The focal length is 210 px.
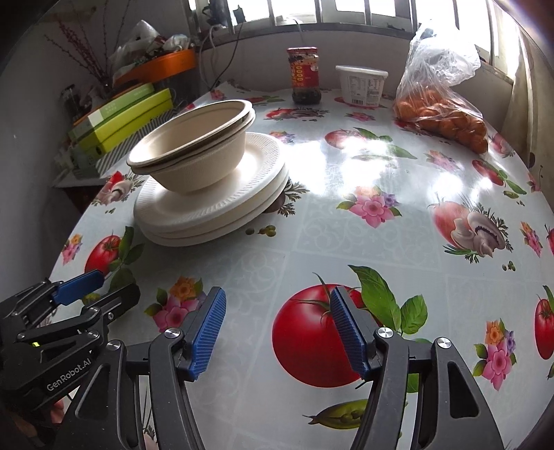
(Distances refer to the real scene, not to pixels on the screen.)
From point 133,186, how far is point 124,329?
0.768 feet

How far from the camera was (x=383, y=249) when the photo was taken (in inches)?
5.79

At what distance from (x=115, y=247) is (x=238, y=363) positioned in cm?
19.0

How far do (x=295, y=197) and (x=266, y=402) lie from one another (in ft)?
0.549

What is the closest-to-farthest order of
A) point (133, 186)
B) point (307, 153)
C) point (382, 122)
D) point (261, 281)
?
1. point (261, 281)
2. point (307, 153)
3. point (133, 186)
4. point (382, 122)

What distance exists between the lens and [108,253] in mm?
186

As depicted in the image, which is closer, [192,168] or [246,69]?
[192,168]

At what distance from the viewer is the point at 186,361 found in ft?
0.211

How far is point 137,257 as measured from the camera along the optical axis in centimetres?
17.6

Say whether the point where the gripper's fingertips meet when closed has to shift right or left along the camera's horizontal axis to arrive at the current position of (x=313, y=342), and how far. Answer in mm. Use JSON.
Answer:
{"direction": "right", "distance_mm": 21}

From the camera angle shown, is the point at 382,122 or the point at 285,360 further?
the point at 382,122

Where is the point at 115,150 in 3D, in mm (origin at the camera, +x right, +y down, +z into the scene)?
(-387, -204, 371)

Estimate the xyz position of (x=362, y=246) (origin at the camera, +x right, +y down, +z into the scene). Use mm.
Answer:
(65, 8, 152)

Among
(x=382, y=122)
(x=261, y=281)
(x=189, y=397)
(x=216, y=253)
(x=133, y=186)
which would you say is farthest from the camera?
(x=382, y=122)

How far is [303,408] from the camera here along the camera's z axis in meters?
0.088

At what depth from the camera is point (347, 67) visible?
314 mm

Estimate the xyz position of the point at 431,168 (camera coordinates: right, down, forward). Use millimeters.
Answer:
(198, -85, 208)

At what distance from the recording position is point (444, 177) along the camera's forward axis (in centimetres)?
19.4

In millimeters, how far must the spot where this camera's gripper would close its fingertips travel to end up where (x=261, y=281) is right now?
20

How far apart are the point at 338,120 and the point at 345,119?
0.016 metres

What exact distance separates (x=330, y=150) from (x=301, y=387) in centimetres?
25.0

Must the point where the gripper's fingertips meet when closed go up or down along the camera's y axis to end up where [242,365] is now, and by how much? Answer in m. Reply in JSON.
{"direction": "down", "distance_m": 0.041}

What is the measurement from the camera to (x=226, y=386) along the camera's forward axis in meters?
0.100

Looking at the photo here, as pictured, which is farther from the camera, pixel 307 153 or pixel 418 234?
pixel 307 153

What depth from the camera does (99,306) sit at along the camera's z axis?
0.097 meters

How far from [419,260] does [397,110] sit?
0.330 meters

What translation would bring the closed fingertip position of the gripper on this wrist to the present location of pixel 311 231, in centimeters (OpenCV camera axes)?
(2.7, -3.9, 3.8)
